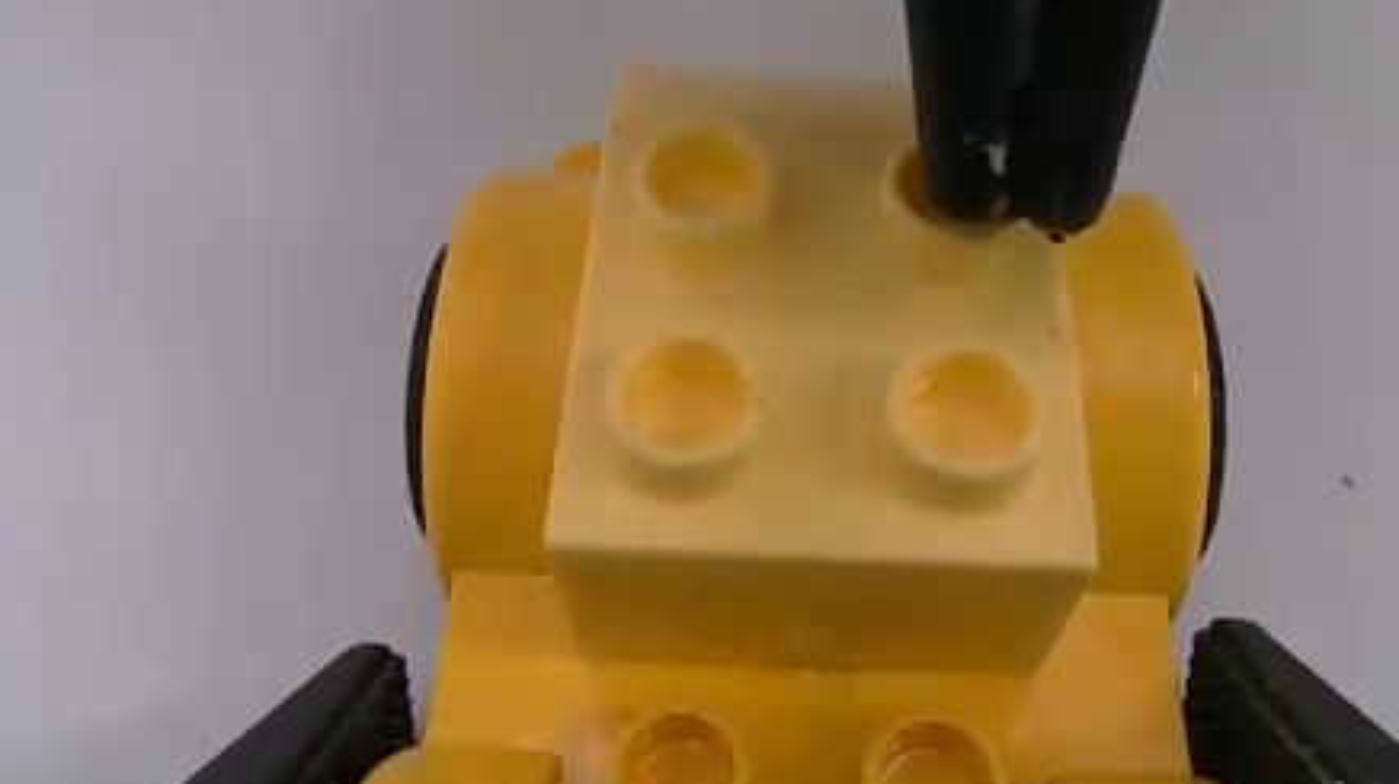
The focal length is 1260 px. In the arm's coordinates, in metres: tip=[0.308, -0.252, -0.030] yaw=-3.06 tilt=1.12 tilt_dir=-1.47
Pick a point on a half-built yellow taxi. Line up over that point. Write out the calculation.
Half-built yellow taxi: pixel (504, 408)
Spot straight below the gripper: (792, 708)
Error right in the image ≈ -0.018 m
Error up in the image ≈ 0.013 m
Image right, in the arm's axes = (cos(yaw), sin(yaw)) = (cos(-3.06), sin(-3.06)) = (-0.997, -0.082)
Image up, in the arm's axes = (-sin(yaw), cos(yaw)) = (0.082, -0.997)
Move = error right · image right + error up · image up = -0.018 · (-0.997, -0.082) + 0.013 · (0.082, -0.997) = (0.019, -0.011) m
Target = tip + move = (0.308, -0.252) + (0.019, -0.011) = (0.327, -0.263) m
Distance to move = √(0.019² + (-0.011)²) = 0.022 m
Already lined up (within 0.02 m)? 0.022 ≥ 0.02, so no
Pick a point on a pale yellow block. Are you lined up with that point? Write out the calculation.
Pale yellow block: pixel (824, 548)
Spot straight below the gripper: (792, 708)
Error right in the image ≈ 0.004 m
Error up in the image ≈ -0.001 m
Image right, in the arm's axes = (cos(yaw), sin(yaw)) = (cos(-3.06), sin(-3.06)) = (-0.997, -0.082)
Image up, in the arm's axes = (-sin(yaw), cos(yaw)) = (0.082, -0.997)
Move = error right · image right + error up · image up = 0.004 · (-0.997, -0.082) + (-0.001) · (0.082, -0.997) = (-0.004, 0.001) m
Target = tip + move = (0.308, -0.252) + (-0.004, 0.001) = (0.304, -0.251) m
Distance to move = √((-0.004)² + 0.001²) = 0.004 m
Lined up (within 0.02 m)? 0.004 < 0.02, so yes
